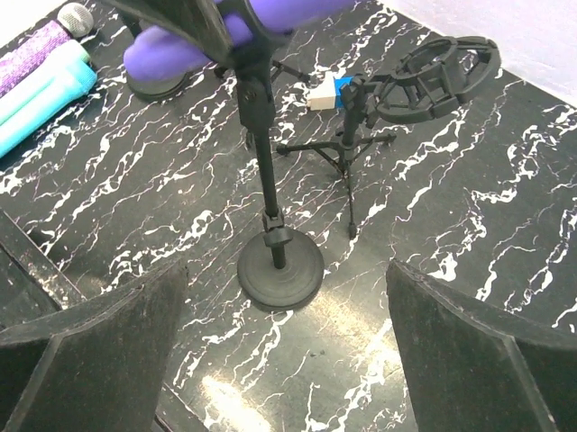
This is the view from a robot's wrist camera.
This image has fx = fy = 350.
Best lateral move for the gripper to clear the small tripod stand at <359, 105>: left.
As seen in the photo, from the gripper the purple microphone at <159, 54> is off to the left.
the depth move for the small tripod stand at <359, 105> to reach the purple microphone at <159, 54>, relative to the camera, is closer
